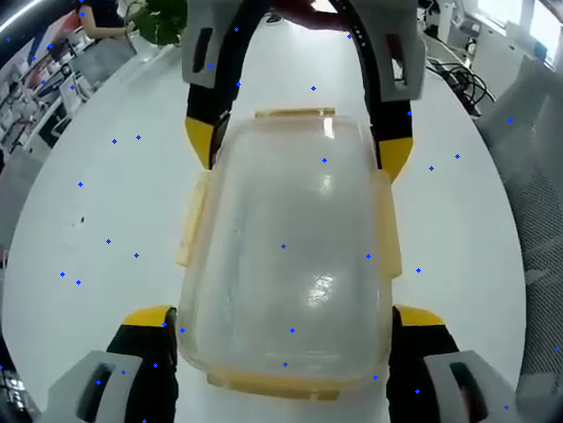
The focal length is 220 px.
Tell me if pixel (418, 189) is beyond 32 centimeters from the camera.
No.

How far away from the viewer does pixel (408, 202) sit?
18.4 centimeters.

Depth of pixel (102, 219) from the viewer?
24.3 centimeters.

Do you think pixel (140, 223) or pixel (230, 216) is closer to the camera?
Pixel (230, 216).

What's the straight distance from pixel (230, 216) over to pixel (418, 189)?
17.4 centimeters.

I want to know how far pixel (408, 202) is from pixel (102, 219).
38.1 centimeters.

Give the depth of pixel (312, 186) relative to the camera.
15.9 centimeters.

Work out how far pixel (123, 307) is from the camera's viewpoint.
18.0 centimeters.

